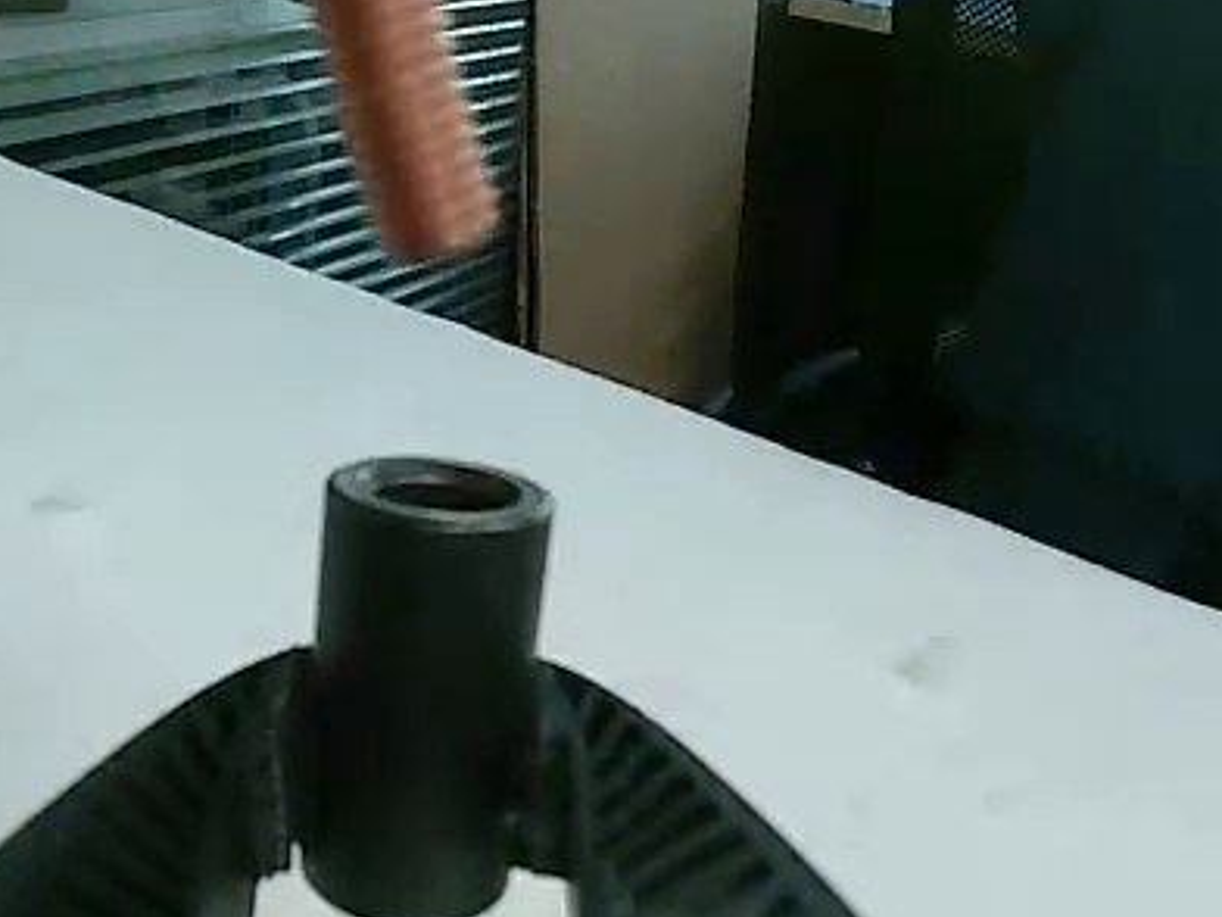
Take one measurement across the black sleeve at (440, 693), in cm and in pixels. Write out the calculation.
True span ≈ 2.2 cm
Edges: (293, 686), (539, 698)
Apparent span = sqrt((539 - 293)^2 + (698 - 686)^2) = 246 px
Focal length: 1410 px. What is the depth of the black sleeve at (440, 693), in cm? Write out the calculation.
Depth = focal length * true span / apparent span = 1410 * 2.2 / 246 = 12.6 cm
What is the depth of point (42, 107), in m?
0.862
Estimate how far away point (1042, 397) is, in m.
0.455
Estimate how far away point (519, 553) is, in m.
0.118
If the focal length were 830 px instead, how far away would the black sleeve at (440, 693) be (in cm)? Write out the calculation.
Depth = focal length * true span / apparent span = 830 * 2.2 / 246 = 7.4 cm
